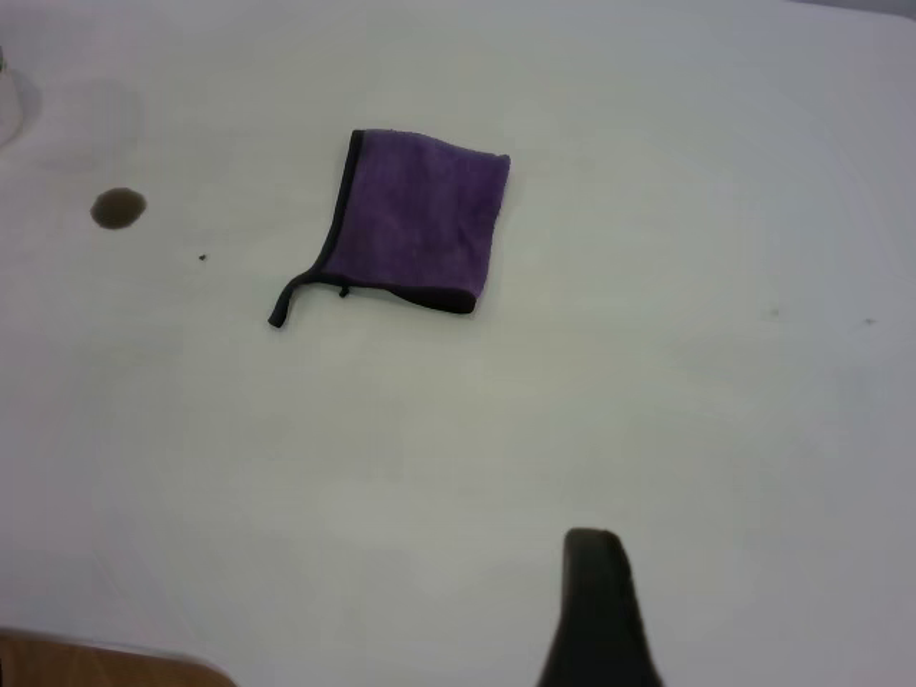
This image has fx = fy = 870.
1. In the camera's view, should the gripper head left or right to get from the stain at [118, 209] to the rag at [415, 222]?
Right
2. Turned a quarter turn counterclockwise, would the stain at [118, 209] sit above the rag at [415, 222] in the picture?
No
